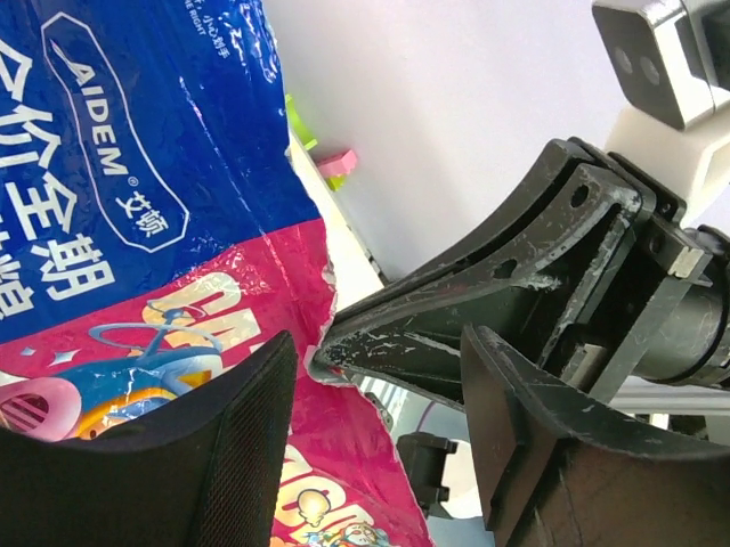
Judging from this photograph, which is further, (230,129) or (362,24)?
(362,24)

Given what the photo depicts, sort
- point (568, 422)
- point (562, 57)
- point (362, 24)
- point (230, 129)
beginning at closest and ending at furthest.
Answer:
point (568, 422) → point (230, 129) → point (562, 57) → point (362, 24)

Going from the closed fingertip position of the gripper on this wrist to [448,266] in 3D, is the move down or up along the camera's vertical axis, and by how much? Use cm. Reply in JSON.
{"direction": "up", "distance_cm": 2.2}

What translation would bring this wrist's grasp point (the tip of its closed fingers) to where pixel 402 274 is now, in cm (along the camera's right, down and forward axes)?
(5.4, -1.8, 63.5)

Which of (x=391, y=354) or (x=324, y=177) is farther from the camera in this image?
(x=324, y=177)

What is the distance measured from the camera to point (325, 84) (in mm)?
628

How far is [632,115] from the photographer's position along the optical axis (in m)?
0.166

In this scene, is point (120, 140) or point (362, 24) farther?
point (362, 24)

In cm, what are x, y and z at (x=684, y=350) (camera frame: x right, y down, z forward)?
(11.1, 2.7, 16.6)

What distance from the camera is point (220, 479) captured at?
2.91 inches

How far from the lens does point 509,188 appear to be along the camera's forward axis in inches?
24.48

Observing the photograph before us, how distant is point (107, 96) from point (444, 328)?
0.440 ft

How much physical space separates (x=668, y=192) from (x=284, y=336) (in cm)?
12.5

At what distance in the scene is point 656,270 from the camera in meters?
0.143

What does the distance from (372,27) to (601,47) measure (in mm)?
247

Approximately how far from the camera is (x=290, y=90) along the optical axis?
65.4 centimetres

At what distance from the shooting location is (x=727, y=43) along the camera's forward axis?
0.126m

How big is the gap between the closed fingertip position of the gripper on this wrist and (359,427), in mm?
60

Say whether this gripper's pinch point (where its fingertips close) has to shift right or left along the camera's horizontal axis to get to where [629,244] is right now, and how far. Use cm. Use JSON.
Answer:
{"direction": "right", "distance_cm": 7.5}

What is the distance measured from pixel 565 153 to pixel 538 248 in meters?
0.039

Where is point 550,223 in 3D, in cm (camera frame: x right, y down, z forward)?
(6.0, -1.6, 15.7)

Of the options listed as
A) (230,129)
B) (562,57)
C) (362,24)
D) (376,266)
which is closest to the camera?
(230,129)

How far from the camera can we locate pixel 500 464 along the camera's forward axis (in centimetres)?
9.9

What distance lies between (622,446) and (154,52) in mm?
153

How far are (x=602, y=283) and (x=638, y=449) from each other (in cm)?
10.6

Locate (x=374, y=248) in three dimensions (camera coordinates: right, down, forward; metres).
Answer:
(0.016, -0.038, 0.776)

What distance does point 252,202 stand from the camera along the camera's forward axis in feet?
0.510
